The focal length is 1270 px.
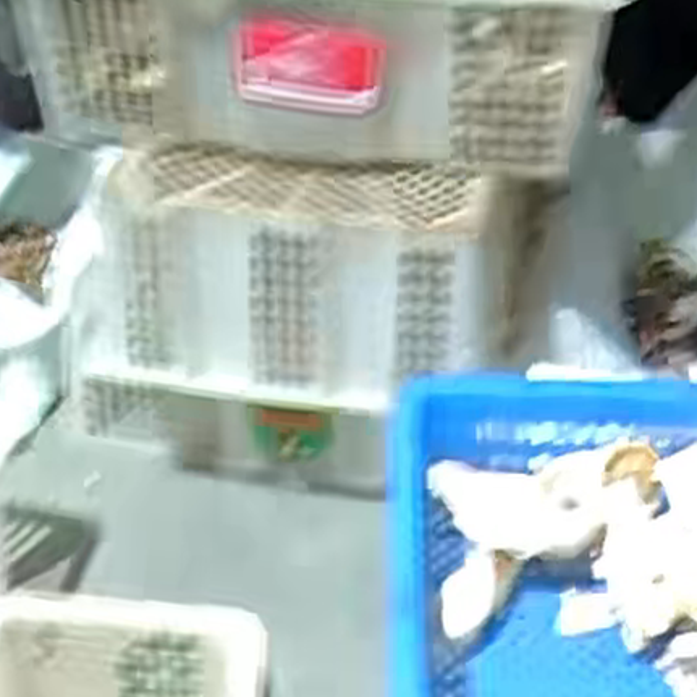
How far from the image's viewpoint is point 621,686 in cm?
83.7

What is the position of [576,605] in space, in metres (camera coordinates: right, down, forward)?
(0.158, 0.179, 0.868)

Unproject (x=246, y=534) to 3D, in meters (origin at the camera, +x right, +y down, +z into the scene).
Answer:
(-0.092, 0.169, 1.152)

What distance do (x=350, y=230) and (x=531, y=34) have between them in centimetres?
19.7

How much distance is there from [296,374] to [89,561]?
0.275m

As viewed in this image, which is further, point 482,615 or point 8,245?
point 8,245

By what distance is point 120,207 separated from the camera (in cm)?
99.3

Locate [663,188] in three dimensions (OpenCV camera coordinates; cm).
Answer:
(36.3, -18.4, 144.5)

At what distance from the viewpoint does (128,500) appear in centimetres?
117.8

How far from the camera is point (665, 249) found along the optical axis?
1.391m

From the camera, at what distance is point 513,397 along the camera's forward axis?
926mm

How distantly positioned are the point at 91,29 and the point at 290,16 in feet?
0.537

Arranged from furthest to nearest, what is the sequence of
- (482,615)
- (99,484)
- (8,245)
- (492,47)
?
1. (8,245)
2. (99,484)
3. (492,47)
4. (482,615)

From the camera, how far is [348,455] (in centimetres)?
118.3

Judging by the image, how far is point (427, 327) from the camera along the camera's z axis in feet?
3.319

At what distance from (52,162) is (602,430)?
861mm

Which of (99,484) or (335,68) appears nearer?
(335,68)

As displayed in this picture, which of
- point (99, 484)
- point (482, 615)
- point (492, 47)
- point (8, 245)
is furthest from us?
point (8, 245)

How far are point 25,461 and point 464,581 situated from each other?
0.545 meters

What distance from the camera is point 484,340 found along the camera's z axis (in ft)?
3.412

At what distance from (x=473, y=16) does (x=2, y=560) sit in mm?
628

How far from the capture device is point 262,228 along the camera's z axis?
97.9cm

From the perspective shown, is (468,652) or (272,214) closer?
(468,652)
